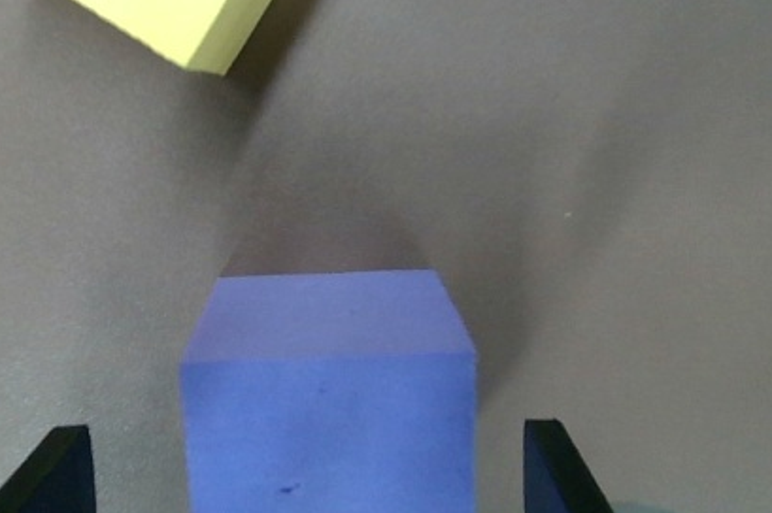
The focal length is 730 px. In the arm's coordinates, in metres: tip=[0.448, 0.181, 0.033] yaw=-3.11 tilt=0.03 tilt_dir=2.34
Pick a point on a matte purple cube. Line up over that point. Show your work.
Matte purple cube: at (327, 457)
Going straight down, the gripper lands at: (309, 434)
Error right in the image ~ 0.005 m
Error up in the image ~ 0.006 m (measured in the arm's xy plane; from this camera angle, the point appears below the landing spot)
Image right, in the arm's axes = (cos(yaw), sin(yaw)) = (cos(-3.11), sin(-3.11)) = (-1.000, -0.032)
Image up, in the arm's axes = (-sin(yaw), cos(yaw)) = (0.032, -1.000)
Move = error right * image right + error up * image up = 0.005 * (-1.000, -0.032) + 0.006 * (0.032, -1.000) = (-0.005, -0.006) m
Goal = tip + move = (0.448, 0.181) + (-0.005, -0.006) = (0.443, 0.175) m
Distance to move = sqrt((-0.005)**2 + (-0.006)**2) = 0.008 m
Lined up before the move (within 0.02 m)? 0.008 < 0.02, so yes
